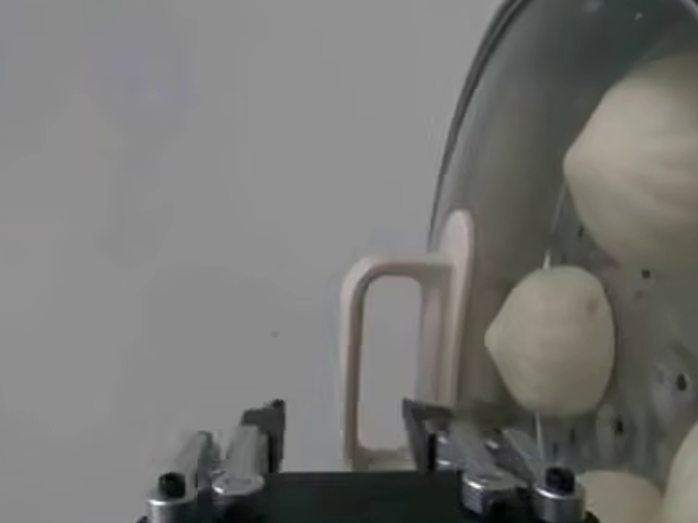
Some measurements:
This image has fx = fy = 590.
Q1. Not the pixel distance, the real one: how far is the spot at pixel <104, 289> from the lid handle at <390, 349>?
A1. 11.0 inches

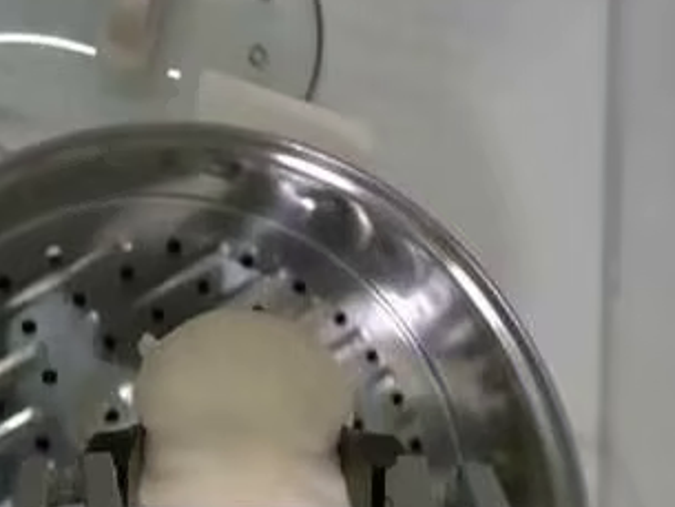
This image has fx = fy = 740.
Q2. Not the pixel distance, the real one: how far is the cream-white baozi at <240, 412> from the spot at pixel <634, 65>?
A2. 21.0 inches

